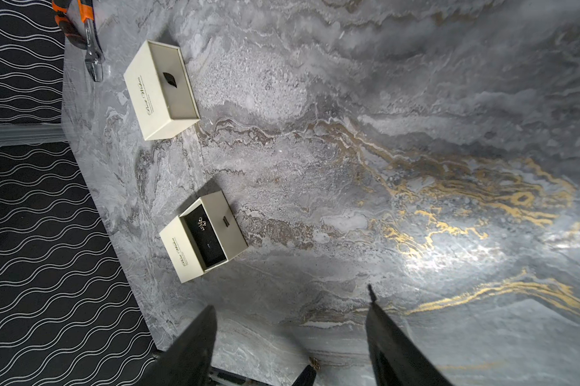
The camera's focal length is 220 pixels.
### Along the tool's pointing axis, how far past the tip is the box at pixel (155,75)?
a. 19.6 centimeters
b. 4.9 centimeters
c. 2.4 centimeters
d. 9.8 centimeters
a

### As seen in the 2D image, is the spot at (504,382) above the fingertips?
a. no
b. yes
a

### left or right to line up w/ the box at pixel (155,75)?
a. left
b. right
a

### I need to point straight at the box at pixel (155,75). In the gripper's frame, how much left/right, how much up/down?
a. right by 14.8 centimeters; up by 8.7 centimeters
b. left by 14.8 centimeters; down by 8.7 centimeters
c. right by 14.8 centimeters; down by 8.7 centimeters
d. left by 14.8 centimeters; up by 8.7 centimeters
d

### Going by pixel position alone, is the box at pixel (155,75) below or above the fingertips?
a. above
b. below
a

